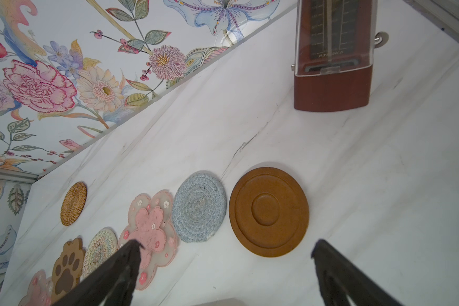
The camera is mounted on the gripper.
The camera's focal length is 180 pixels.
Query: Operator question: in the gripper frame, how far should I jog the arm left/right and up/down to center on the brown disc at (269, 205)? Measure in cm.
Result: In the end effector's frame, pointing the fingers straight at the brown disc at (269, 205) calls for a shift of 6.4 centimeters to the right and 8.6 centimeters down.
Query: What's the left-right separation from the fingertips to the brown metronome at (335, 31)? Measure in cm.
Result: Maybe 11.4 centimeters to the right.
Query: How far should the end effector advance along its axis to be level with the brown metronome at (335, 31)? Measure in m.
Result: 0.144 meters ahead.
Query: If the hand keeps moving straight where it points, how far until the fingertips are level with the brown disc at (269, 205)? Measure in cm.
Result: Roughly 12.2 centimeters ahead of the tips.
